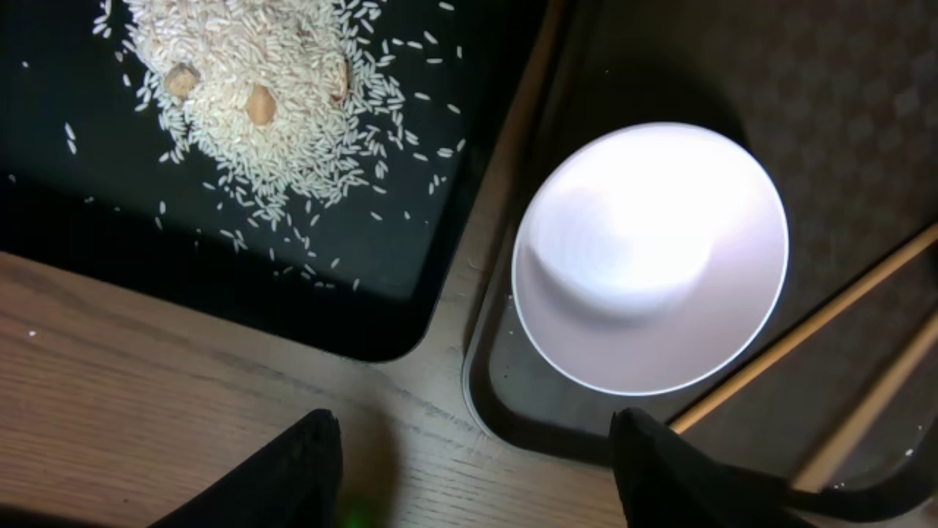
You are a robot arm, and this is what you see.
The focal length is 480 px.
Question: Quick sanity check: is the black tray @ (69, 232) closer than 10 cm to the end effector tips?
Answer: No.

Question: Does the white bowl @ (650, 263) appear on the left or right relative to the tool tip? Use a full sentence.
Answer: In the photo, the white bowl @ (650, 263) is found to the right of the gripper.

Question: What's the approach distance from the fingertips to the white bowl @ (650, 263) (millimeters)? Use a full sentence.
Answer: The forward offset of the white bowl @ (650, 263) from the gripper's fingertips along the gripper's axis is 149 mm.

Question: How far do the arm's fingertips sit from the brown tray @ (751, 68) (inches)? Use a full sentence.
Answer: Measured from the fingertips, the brown tray @ (751, 68) is 9.0 in away.

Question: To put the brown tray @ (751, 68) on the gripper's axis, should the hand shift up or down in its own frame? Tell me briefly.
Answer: Move up.

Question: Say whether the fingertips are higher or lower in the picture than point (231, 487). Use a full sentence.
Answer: In the picture, the fingertips appear higher than point (231, 487).

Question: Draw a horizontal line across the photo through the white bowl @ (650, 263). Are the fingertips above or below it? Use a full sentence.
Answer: In the photo, the fingertips are below the white bowl @ (650, 263).

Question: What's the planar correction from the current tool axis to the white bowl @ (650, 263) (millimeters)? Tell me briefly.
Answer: Shift 91 mm right and 34 mm down.

